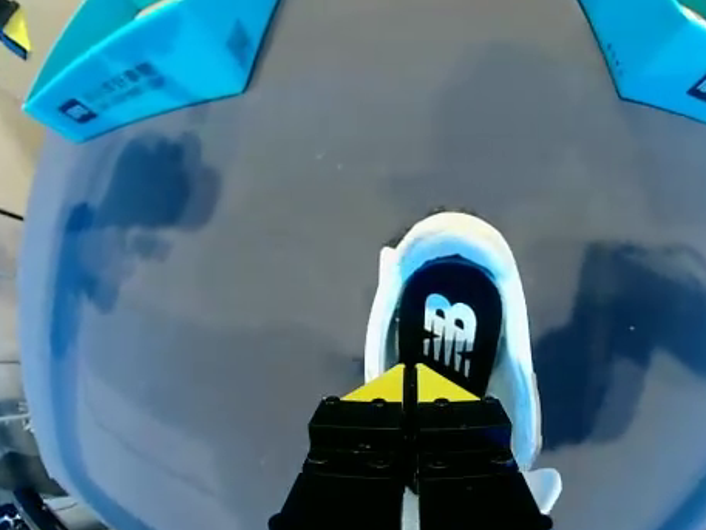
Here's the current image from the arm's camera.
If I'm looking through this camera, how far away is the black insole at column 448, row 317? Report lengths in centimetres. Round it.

17 centimetres.

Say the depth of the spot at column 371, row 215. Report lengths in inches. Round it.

10 inches.

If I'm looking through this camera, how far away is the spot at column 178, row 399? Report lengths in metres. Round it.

0.28 metres.

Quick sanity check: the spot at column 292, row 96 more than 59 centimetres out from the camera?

No.

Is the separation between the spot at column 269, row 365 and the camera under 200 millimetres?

No.

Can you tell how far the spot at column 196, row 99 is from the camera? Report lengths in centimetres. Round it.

31 centimetres.

